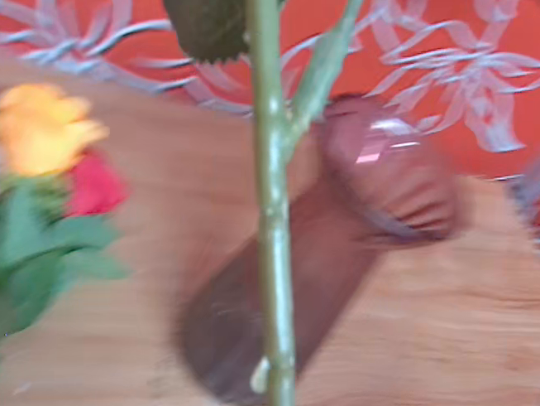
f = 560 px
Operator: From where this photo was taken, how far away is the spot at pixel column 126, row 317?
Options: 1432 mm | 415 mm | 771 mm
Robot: 415 mm
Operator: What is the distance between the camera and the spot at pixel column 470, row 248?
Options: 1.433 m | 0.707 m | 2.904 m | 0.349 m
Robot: 0.707 m
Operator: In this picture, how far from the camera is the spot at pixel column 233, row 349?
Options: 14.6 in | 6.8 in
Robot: 14.6 in
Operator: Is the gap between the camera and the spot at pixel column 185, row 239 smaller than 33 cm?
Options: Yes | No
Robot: No
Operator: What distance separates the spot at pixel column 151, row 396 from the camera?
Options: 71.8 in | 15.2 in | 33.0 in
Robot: 15.2 in
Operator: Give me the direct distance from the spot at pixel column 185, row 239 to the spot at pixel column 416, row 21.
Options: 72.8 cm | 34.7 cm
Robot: 34.7 cm
